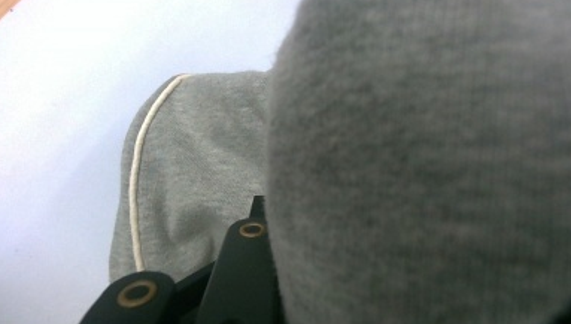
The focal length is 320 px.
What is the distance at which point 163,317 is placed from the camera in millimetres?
67

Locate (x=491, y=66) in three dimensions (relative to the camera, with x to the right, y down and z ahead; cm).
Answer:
(3.4, -1.6, 5.1)

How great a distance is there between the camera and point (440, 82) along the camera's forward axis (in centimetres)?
5.3

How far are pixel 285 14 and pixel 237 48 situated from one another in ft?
0.19

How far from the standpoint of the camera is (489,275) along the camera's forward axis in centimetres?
5.1

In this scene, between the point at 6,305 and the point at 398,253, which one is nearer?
the point at 398,253

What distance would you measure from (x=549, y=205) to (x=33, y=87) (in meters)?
0.36

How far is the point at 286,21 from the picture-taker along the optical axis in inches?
11.81

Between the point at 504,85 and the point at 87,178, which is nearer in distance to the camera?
the point at 504,85

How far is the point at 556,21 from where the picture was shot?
0.164 feet

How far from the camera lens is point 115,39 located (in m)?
0.30

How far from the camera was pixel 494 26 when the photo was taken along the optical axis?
0.169ft

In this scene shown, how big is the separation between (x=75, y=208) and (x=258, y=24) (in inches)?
8.63

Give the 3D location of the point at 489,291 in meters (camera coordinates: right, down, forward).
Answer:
(0.034, 0.021, 0.052)

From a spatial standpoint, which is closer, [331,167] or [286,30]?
[331,167]

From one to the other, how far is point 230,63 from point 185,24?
0.194ft

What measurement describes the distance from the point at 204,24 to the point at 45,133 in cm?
16.4

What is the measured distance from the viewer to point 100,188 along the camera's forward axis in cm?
26.4

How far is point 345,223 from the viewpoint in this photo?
59 mm

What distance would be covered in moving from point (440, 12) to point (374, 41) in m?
0.01

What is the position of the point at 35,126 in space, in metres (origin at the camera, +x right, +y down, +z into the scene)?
(-0.210, -0.030, 0.278)
